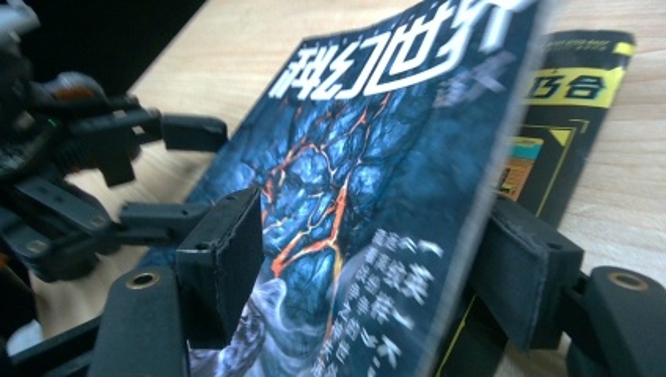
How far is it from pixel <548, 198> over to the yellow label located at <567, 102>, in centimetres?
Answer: 3.9 centimetres
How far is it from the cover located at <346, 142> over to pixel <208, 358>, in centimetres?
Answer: 10.3 centimetres
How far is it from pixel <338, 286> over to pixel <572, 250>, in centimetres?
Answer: 7.1 centimetres
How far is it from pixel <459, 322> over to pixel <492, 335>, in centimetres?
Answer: 0.9 centimetres
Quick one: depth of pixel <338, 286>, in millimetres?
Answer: 115 millimetres
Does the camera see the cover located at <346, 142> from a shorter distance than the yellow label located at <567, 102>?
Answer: no
